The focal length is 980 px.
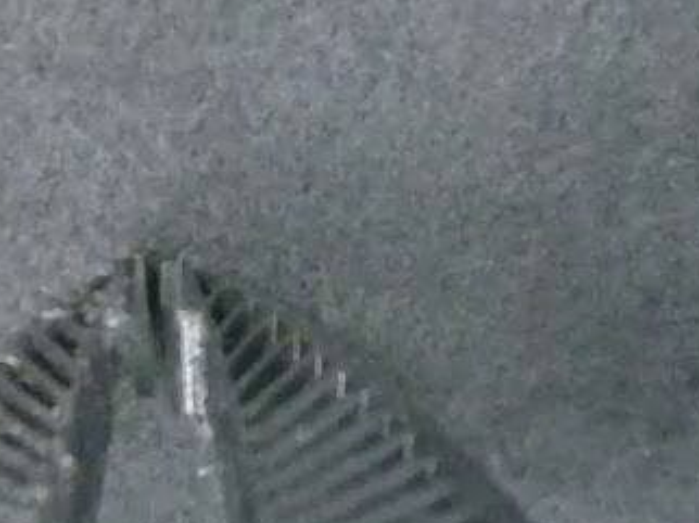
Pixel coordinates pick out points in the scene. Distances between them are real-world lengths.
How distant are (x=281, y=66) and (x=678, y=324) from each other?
6.3cm

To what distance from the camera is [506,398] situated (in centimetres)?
13.7

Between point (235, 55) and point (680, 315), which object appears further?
point (680, 315)

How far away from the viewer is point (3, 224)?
11.8 centimetres

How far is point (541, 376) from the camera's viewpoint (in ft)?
0.449

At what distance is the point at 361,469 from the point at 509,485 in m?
0.052

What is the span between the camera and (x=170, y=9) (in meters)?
0.111

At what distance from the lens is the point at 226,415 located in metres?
0.103

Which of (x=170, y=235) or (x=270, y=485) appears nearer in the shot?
(x=270, y=485)

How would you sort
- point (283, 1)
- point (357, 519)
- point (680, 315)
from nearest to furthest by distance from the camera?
point (357, 519) → point (283, 1) → point (680, 315)

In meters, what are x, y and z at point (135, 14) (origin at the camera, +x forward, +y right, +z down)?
(0.111, -0.025, -0.029)

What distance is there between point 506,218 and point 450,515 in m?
0.046

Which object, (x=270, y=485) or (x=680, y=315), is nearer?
(x=270, y=485)

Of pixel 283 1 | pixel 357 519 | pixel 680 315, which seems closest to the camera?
pixel 357 519

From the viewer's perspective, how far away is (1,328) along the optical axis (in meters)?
0.122

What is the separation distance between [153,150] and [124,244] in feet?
0.041

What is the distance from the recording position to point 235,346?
113 mm

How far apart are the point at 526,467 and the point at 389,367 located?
25mm

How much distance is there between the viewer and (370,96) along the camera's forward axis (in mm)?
119

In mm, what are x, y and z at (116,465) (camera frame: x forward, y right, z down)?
(130, -31, 27)

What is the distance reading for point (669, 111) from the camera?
0.411 feet

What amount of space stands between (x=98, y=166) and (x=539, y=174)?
2.15 inches

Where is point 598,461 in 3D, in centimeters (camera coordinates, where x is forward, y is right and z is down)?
(14.3, 3.3, 2.7)
